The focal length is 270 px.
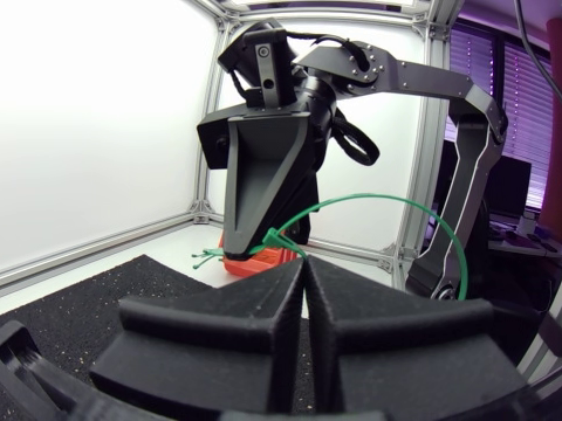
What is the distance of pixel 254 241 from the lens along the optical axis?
0.368 ft

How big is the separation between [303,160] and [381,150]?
2.172ft

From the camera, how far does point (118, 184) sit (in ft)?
2.066

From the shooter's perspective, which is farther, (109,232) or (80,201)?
(109,232)

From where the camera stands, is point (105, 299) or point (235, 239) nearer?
point (235, 239)

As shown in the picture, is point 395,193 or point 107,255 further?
point 395,193

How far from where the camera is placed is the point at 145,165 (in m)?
0.710

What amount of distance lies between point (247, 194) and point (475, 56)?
9.329 ft

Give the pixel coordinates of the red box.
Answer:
(253, 263)

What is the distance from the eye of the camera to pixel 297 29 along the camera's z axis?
72.6 centimetres

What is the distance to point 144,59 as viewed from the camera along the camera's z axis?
1.887 ft

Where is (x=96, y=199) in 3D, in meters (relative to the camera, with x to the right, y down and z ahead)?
(-0.477, -0.018, 0.566)

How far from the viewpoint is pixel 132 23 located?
19.10 inches

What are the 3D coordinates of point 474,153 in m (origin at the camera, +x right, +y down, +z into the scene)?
(0.280, -0.078, 0.304)

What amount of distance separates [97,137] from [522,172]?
2238mm

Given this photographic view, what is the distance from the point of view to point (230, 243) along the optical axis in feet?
0.363

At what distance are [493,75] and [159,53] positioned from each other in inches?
106.42

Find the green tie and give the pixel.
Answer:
(375,195)

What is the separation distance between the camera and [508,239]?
1.169 m
